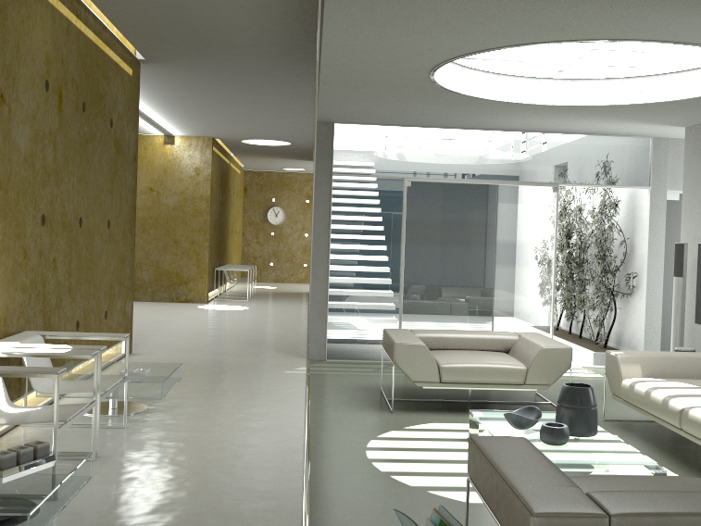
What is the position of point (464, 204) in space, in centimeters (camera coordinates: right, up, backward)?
(130, 67, -934)

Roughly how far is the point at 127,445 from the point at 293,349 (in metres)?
4.85

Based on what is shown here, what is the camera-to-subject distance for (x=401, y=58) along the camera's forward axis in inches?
232

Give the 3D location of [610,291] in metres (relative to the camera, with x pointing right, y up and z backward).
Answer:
(3.22, -0.35, -10.11)

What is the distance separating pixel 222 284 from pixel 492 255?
1057 cm

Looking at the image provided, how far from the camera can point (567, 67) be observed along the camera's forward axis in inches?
283

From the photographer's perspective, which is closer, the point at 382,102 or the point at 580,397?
the point at 580,397

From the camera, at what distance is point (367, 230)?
9335 millimetres

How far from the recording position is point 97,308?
310 inches

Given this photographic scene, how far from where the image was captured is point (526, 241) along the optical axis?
9.39 metres

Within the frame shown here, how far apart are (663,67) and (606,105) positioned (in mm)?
597

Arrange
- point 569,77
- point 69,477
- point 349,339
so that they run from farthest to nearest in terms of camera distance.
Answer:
point 349,339 → point 569,77 → point 69,477

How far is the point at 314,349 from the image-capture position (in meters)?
9.35

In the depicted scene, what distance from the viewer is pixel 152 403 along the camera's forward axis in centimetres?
672

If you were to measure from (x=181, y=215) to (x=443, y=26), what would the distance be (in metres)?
12.0

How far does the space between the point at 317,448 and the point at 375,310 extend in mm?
4017

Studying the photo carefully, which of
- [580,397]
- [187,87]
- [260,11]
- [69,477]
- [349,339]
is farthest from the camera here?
[187,87]

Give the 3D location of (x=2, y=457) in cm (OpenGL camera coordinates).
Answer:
(-152, -85, -364)

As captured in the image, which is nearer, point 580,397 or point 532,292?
point 580,397

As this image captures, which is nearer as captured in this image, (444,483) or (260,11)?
(444,483)

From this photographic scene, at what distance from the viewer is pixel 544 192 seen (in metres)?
9.38

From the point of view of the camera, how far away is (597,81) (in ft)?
24.4

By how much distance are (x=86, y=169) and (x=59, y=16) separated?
1419 mm
